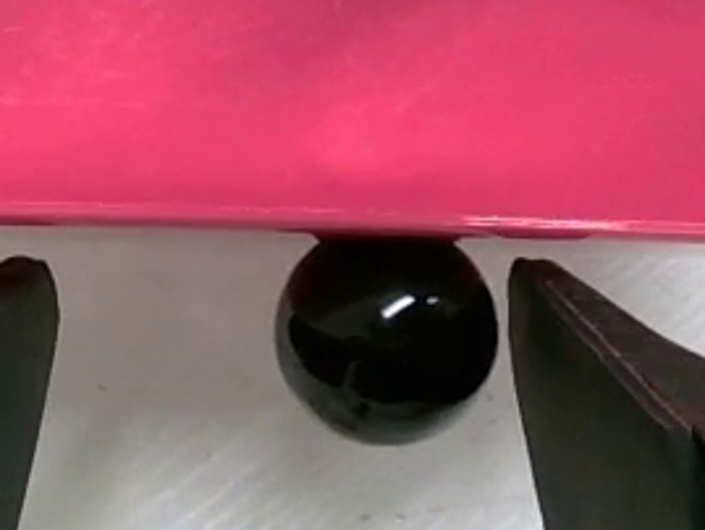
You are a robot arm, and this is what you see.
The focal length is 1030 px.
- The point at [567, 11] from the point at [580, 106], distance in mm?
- 16 mm
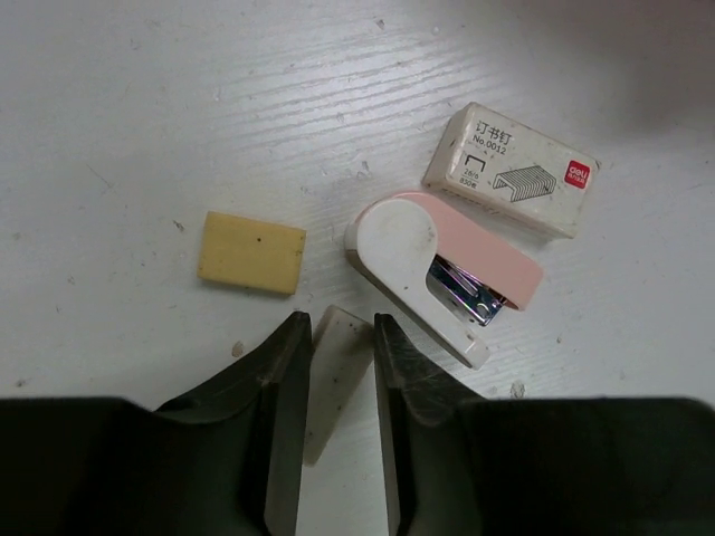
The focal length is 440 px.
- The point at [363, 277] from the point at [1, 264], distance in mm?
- 120 mm
